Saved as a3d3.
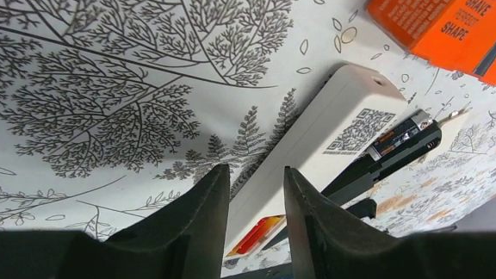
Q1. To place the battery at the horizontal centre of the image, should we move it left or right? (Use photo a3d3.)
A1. left

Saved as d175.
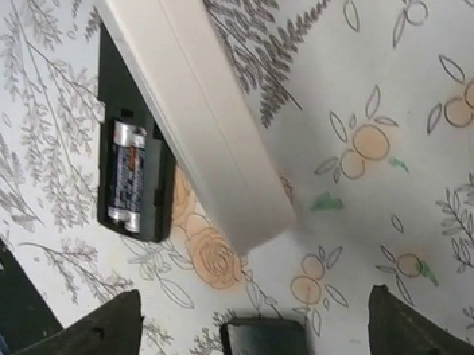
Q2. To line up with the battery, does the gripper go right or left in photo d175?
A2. left

